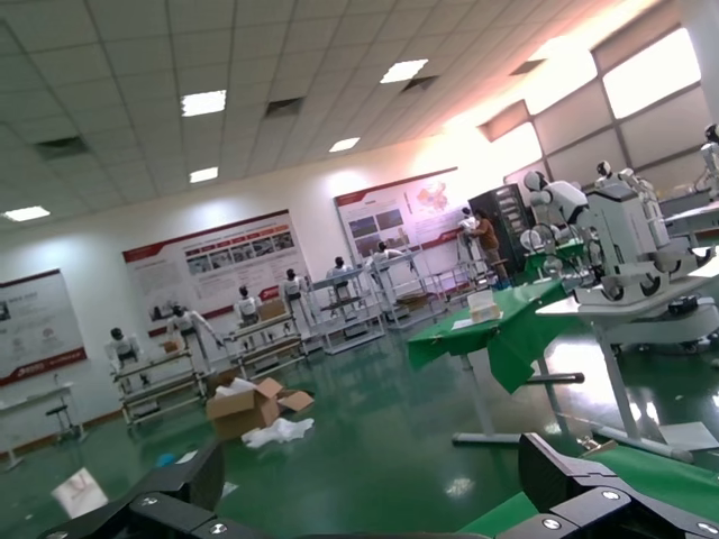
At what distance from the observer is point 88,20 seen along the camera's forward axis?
147.51 inches

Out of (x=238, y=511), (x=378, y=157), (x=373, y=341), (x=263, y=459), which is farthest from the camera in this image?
(x=378, y=157)

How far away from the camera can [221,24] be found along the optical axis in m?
4.316

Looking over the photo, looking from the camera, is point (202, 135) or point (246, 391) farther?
point (202, 135)

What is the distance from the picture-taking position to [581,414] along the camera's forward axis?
2.575 m

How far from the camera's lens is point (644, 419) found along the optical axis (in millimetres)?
2325

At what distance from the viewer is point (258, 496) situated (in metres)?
2.880

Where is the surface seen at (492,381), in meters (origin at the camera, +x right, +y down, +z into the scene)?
(1.107, 0.927, 3.580)

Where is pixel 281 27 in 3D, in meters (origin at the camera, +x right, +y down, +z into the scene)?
(-0.803, -2.566, 4.677)

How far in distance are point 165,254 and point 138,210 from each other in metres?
0.991

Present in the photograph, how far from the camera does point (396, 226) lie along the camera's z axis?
9.824 m

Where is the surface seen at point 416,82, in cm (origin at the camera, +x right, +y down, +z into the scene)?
(97.7, -303.1, 719.7)

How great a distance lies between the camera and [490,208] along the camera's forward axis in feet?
32.827

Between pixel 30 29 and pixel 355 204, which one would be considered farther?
pixel 355 204

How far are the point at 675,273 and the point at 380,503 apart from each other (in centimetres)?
182.5

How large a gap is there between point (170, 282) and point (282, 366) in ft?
9.199

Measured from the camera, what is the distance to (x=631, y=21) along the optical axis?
773.0 cm

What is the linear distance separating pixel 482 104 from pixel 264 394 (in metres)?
7.859

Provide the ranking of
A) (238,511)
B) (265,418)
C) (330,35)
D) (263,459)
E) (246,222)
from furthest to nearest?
(246,222) → (330,35) → (265,418) → (263,459) → (238,511)

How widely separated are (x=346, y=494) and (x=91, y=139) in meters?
5.481

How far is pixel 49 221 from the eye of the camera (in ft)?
26.041

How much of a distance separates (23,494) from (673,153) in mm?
10790

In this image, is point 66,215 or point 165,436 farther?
point 66,215
